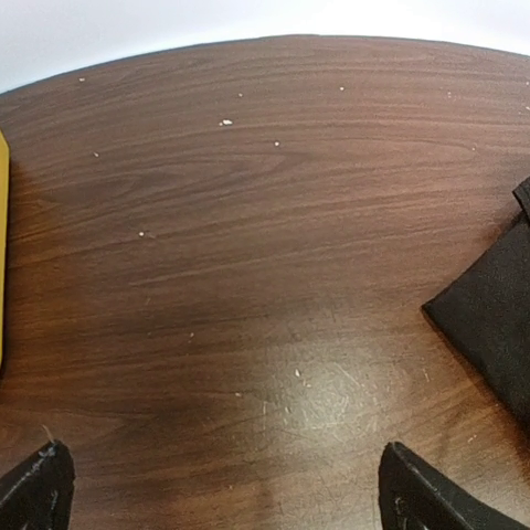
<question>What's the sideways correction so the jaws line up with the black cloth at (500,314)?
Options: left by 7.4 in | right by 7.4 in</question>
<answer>right by 7.4 in</answer>
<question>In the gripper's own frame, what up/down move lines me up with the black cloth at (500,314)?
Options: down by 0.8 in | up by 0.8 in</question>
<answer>down by 0.8 in</answer>
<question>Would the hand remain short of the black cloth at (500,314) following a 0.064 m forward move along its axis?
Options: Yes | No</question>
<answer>Yes</answer>
